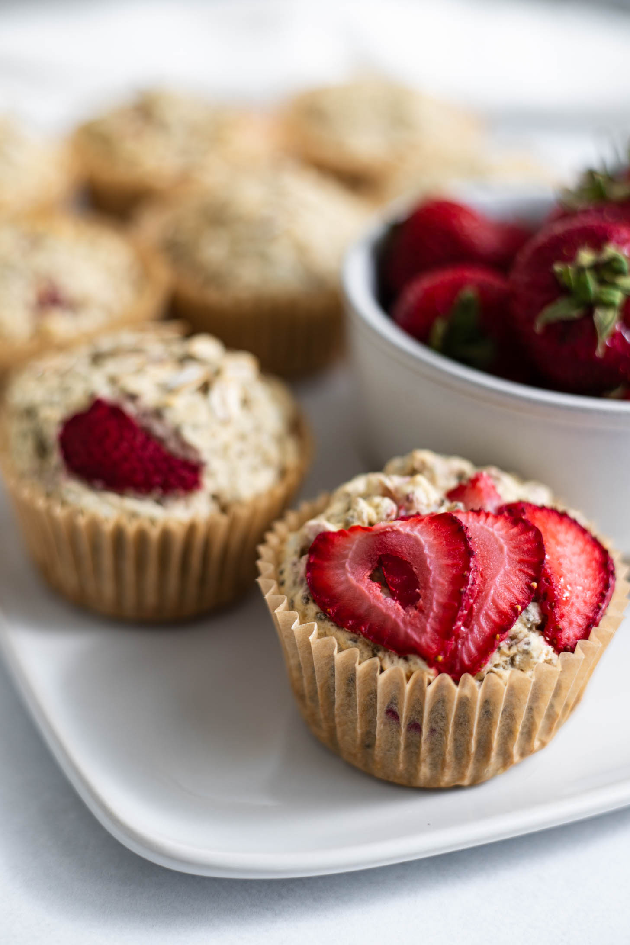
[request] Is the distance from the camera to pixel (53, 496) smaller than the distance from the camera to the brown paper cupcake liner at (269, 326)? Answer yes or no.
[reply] yes
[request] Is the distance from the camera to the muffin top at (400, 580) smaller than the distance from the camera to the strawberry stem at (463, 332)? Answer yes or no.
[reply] yes
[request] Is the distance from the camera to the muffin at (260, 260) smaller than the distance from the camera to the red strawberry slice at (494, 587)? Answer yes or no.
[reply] no
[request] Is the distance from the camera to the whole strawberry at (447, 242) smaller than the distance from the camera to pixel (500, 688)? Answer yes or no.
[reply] no
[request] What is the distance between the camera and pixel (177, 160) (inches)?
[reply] around 19.7in
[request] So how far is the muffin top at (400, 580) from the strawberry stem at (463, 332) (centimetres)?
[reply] around 7.9cm
